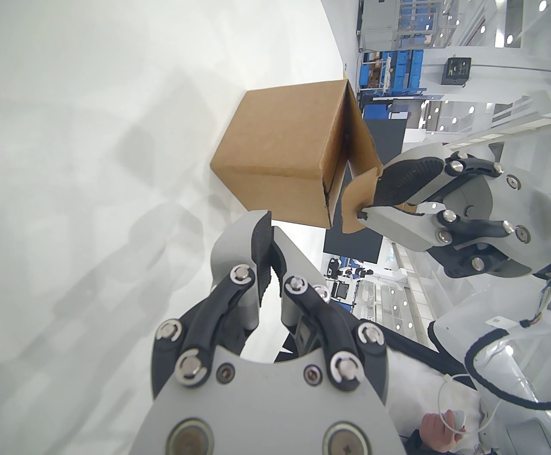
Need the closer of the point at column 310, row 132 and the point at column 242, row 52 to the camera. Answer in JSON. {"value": "point at column 310, row 132"}
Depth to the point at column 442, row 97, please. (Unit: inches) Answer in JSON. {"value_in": 229.9}
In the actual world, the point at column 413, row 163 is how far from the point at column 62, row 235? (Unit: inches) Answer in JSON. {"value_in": 7.6}
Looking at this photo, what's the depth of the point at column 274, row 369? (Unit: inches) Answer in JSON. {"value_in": 2.4}
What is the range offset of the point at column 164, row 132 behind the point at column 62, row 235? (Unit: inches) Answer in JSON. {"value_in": 1.4}
